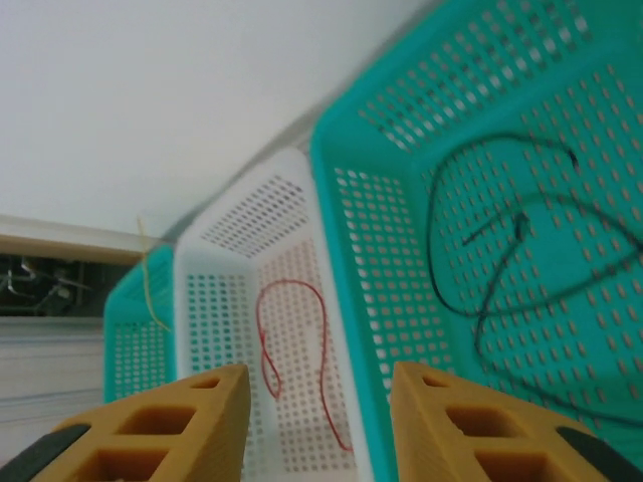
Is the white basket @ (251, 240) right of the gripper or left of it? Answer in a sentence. The answer is left.
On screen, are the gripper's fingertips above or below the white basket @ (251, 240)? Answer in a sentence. In the image, the gripper's fingertips are below the white basket @ (251, 240).
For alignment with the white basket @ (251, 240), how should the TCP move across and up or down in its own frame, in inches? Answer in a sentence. The gripper should go 3.7 inches left and 6.4 inches down.
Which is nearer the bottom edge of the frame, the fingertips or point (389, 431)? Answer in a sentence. Point (389, 431) is nearer the bottom of the frame than the fingertips.
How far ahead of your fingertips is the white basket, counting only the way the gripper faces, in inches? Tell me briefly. About 15.4 inches along the axis.
